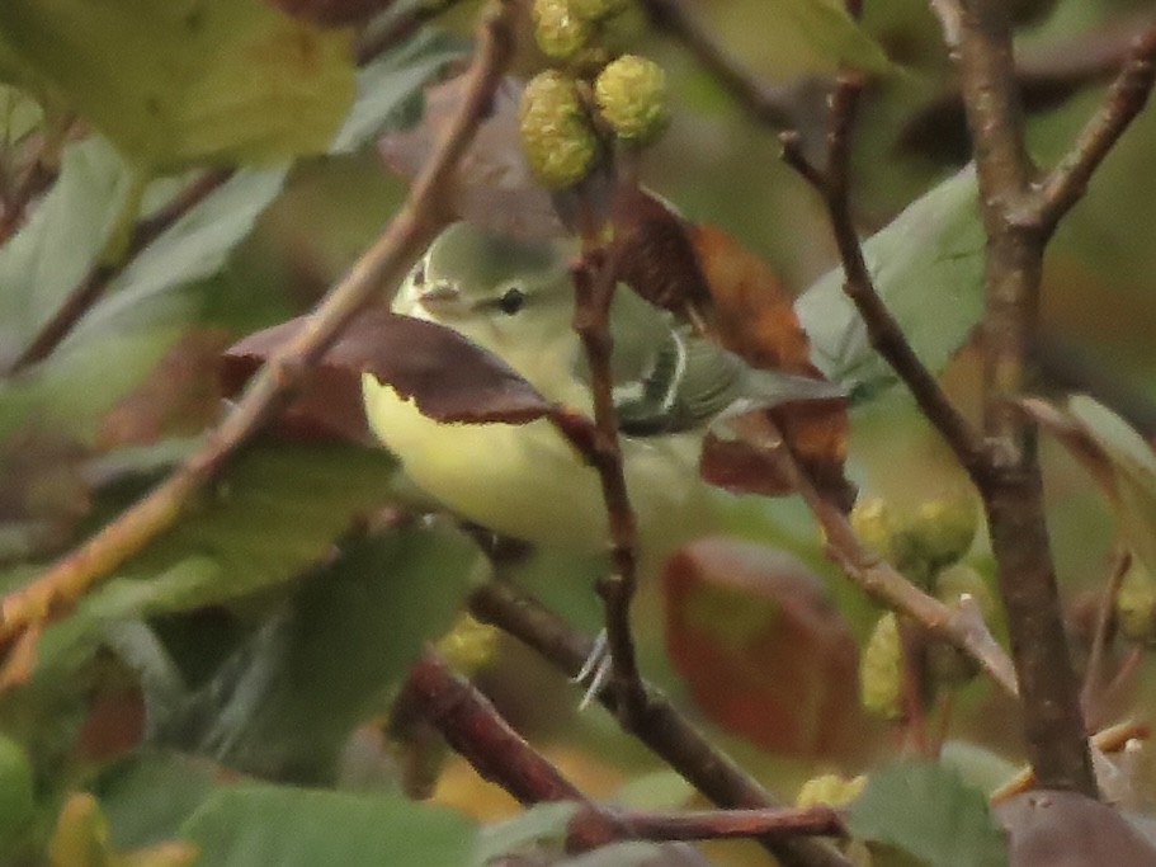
Checking: how far is the thin twig at <612, 471> from my camera right now (cm)?

51 centimetres

The leaf at <234, 540> and the brown leaf at <397, 364>: distance (cm)?

4 centimetres

Work out how far the brown leaf at <397, 364> is from the camera's viewpoint. Measure in cm.

45 centimetres

Say how far the thin twig at <612, 471> is from the spot at <155, 83>. Measure in cm.

12 centimetres

How far away from the viewer does the leaf at <234, 540> sit (cm)?

44 centimetres

how far behind the spot at <829, 33>, depth-wise, is the spot at <788, 641> (cm)?

25 centimetres

What's the range from the camera to the spot at <155, 83> (cm)?

45 centimetres

How far off is the spot at <270, 86> from whoever took this picture (cm)?

45 centimetres

